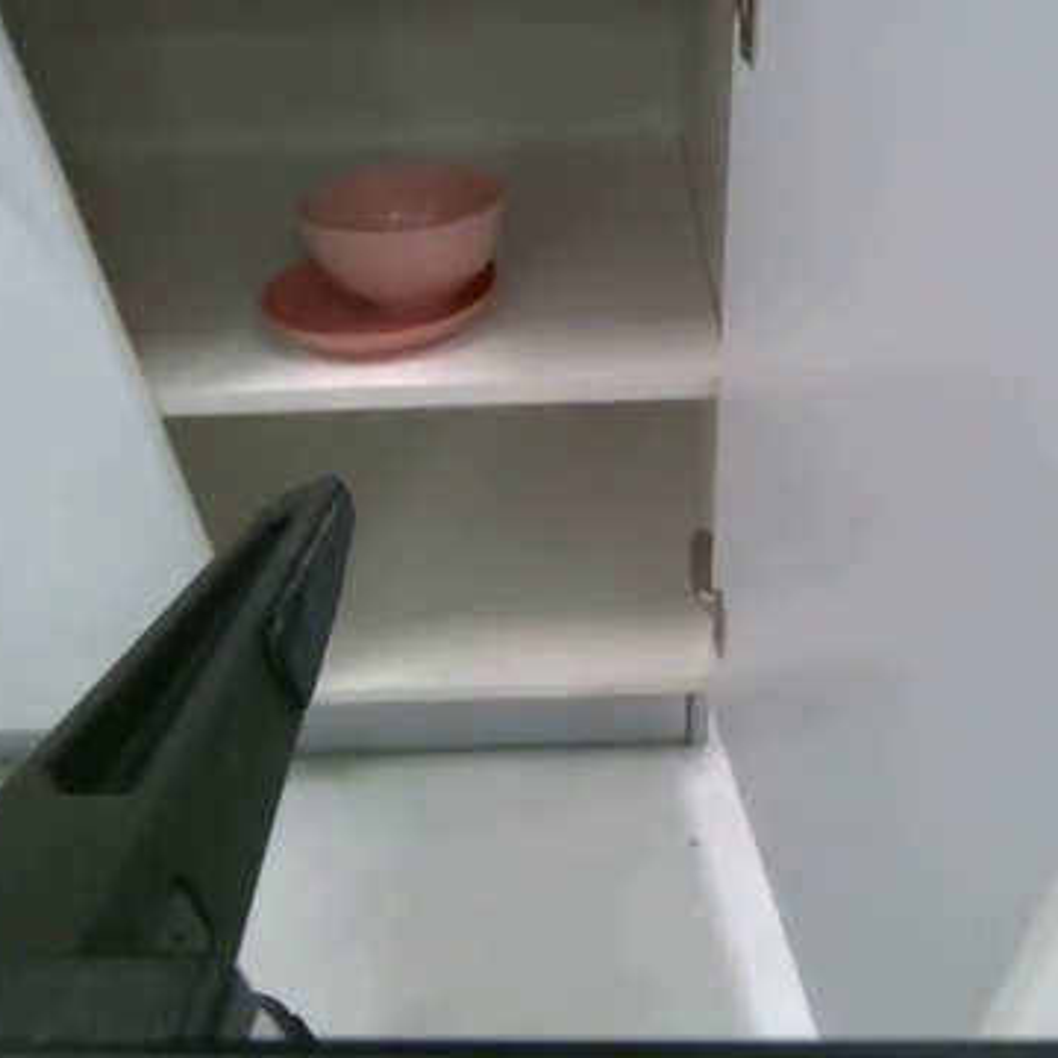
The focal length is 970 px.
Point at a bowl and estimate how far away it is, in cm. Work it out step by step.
Location: (398, 263)
Edges: (307, 236), (498, 236)
Apparent size = 498 - 307 = 191 px
Physical size: about 12.1 cm
Depth = focal length * physical size / apparent size = 970 * 12.1 / 191 = 61.5 cm
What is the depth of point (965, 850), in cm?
37.0
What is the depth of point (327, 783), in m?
0.842
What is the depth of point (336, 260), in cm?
62.9
